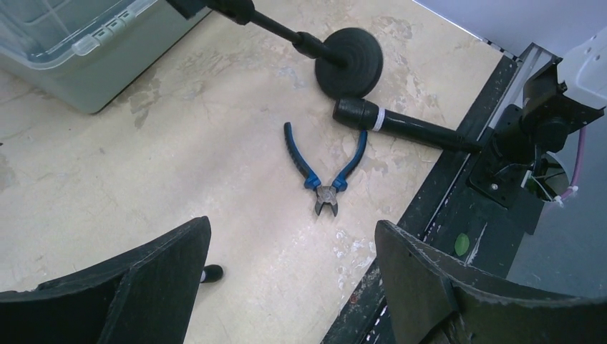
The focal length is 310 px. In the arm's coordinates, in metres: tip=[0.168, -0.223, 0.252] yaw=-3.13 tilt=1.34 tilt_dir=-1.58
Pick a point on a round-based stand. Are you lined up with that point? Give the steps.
Round-based stand: at (351, 80)
Where the gripper would land if it went straight down: (278, 293)
Error right in the picture ≈ 0.094 m
Error up in the picture ≈ 0.297 m
Picture right, in the arm's axes = (cos(yaw), sin(yaw)) = (cos(-3.13), sin(-3.13)) = (-1.000, -0.012)
Picture up, in the arm's axes = (-sin(yaw), cos(yaw)) = (0.012, -1.000)
Move = error right × picture right + error up × picture up = 0.094 × (-1.000, -0.012) + 0.297 × (0.012, -1.000) = (-0.090, -0.298) m
Target = tip + move = (0.168, -0.223) + (-0.090, -0.298) = (0.078, -0.521) m
Distance to move = √((-0.090)² + (-0.298)²) = 0.311 m
Lined up (within 0.02 m)? 0.311 ≥ 0.02, so no
